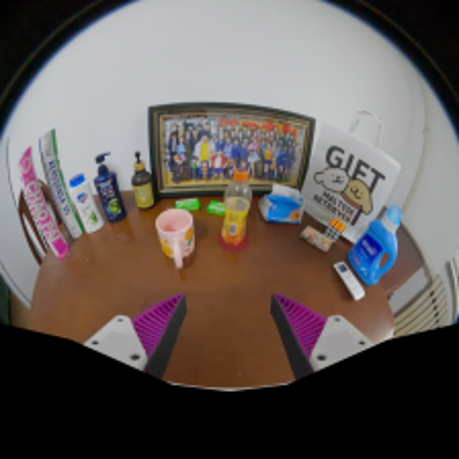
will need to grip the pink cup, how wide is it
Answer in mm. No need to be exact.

My estimate is 81 mm.

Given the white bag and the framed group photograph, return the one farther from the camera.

It would be the framed group photograph.

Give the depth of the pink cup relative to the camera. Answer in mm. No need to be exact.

Approximately 472 mm.

